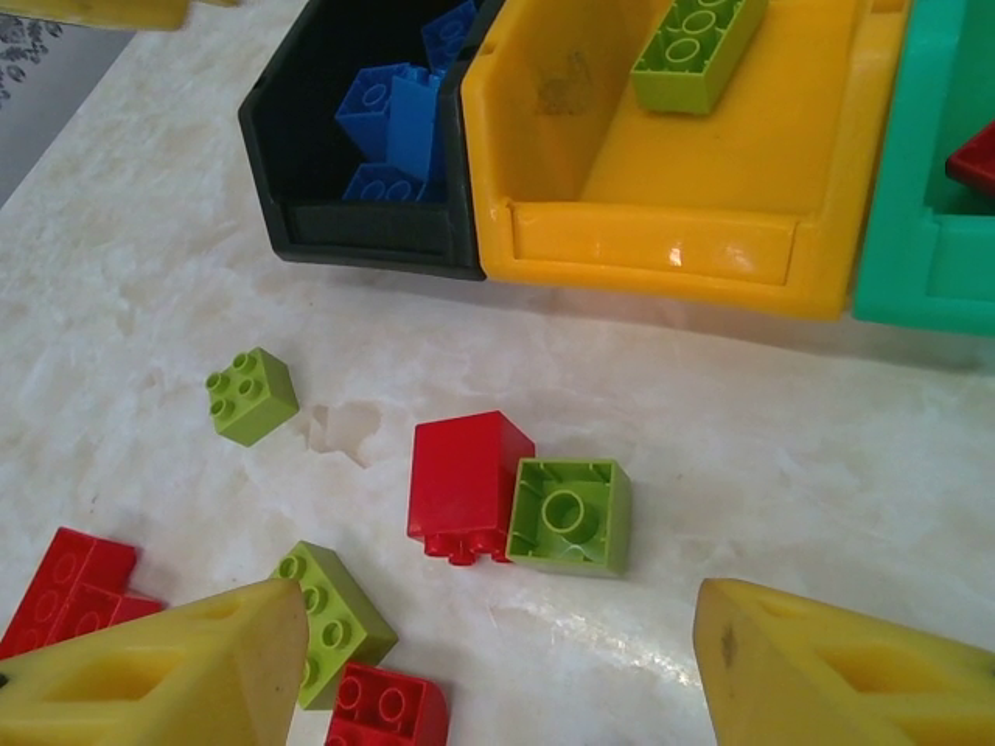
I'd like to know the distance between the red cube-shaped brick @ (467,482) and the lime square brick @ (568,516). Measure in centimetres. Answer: 3.4 centimeters
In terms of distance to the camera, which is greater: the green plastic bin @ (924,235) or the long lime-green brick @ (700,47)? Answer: The long lime-green brick
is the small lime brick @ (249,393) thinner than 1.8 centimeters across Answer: No
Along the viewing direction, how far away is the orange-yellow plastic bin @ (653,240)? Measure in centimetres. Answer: 19.0 centimeters
